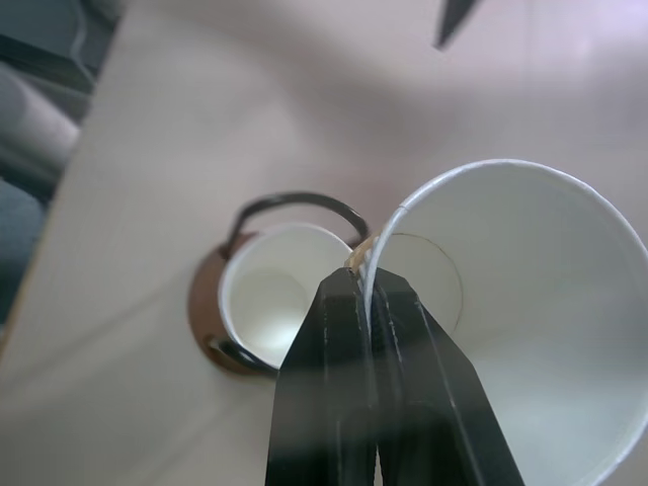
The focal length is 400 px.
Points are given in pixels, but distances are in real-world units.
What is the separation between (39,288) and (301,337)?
0.258 meters

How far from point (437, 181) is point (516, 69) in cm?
45.3

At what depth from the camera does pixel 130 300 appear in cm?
27.1

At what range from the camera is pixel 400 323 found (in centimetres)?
6.9

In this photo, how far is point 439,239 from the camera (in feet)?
0.464

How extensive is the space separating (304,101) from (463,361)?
31.5 centimetres

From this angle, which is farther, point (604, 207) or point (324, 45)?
point (324, 45)

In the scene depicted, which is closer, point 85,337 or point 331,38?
point 85,337

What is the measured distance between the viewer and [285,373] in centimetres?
6.5

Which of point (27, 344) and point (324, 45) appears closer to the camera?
point (27, 344)

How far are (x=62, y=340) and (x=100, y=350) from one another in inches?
0.95

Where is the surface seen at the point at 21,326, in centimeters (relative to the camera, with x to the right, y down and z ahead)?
(-18.8, 5.3, 24.9)

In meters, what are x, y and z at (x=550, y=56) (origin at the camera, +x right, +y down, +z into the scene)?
(0.275, -0.223, 0.469)

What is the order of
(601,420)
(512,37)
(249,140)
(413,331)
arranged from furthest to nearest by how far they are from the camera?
(512,37) > (249,140) > (601,420) > (413,331)

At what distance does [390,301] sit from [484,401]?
0.022 meters

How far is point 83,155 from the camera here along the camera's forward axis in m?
0.279

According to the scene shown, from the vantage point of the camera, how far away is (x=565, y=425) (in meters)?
0.095

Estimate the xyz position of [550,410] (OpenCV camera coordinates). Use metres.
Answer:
(0.059, 0.043, 0.101)

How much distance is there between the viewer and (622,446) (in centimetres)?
8.3

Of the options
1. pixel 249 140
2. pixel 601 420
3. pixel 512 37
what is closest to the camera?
pixel 601 420

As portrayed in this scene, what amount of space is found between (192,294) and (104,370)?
2.87 inches

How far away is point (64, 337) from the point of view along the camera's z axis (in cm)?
25.5

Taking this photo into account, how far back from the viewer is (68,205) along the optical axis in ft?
0.886
